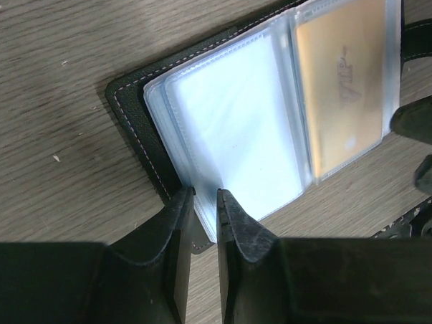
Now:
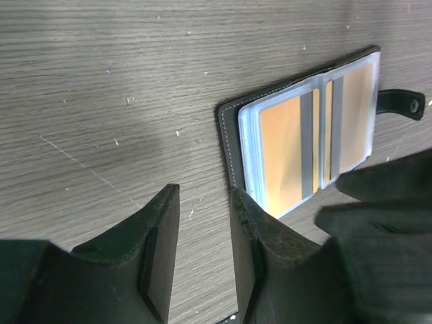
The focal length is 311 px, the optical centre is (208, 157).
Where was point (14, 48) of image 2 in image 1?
out of view
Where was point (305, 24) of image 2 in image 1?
out of view
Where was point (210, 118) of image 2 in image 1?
[104, 122]
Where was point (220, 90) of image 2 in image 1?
[104, 81]
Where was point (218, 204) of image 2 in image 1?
hidden
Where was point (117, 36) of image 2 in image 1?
out of view
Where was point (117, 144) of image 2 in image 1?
out of view
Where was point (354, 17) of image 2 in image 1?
out of view
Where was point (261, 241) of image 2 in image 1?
on the gripper
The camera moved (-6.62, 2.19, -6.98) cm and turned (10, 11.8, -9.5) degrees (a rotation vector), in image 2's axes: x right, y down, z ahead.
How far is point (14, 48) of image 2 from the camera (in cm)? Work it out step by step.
In image 1: out of view, so can't triangulate
Estimated depth ≈ 12.1 cm
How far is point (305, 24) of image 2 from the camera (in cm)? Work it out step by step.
In image 1: out of view, so can't triangulate
Estimated depth ≈ 19.8 cm
